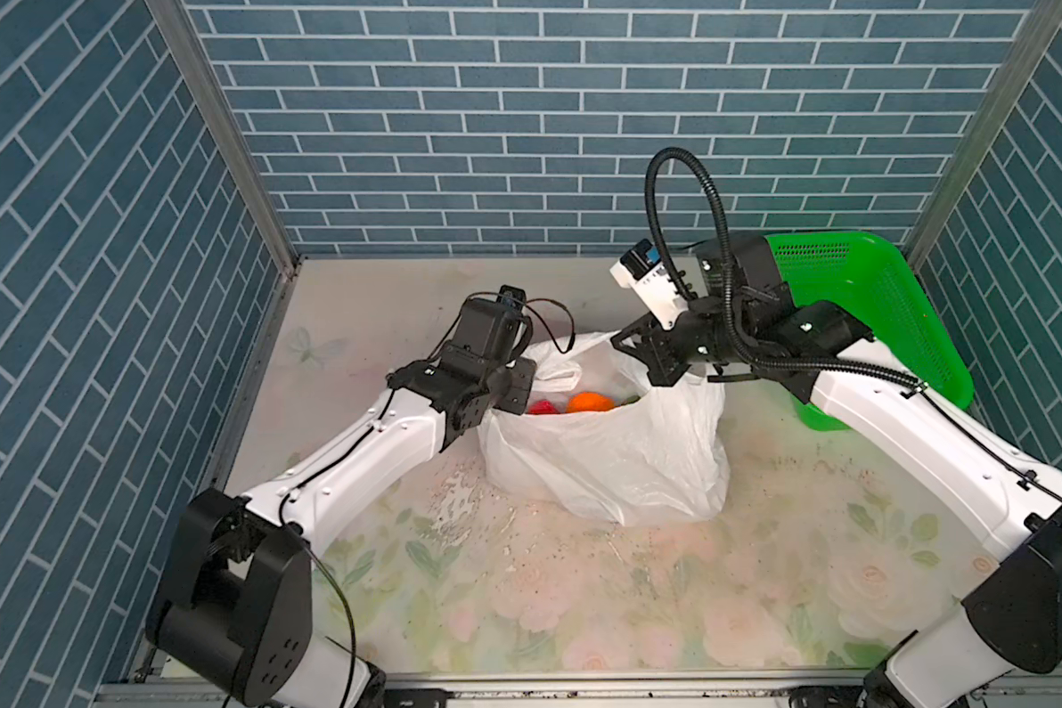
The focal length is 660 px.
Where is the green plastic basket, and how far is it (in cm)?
(919, 339), 104.3 cm
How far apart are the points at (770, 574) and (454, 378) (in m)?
0.525
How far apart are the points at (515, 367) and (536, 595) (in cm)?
30.6
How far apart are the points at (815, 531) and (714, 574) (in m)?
0.156
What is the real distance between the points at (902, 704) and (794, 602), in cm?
20.1
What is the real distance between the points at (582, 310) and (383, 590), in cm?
55.5
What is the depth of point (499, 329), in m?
0.682
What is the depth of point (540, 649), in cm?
80.8
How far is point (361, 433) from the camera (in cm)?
54.1
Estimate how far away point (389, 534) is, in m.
0.904
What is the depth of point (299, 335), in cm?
112.8
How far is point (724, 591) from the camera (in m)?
0.854
